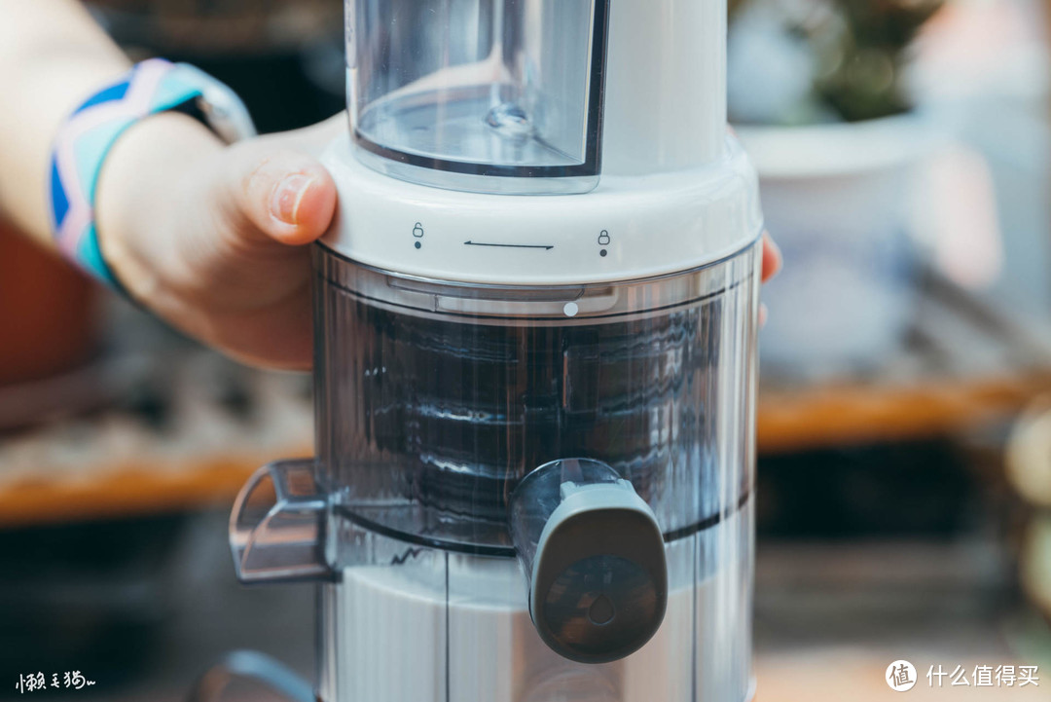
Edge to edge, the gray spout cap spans 0.042 m.
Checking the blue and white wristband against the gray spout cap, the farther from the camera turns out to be the blue and white wristband.
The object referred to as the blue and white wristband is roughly 0.071 m long.
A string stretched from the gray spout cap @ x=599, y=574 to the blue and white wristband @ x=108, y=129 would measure 0.258 m.
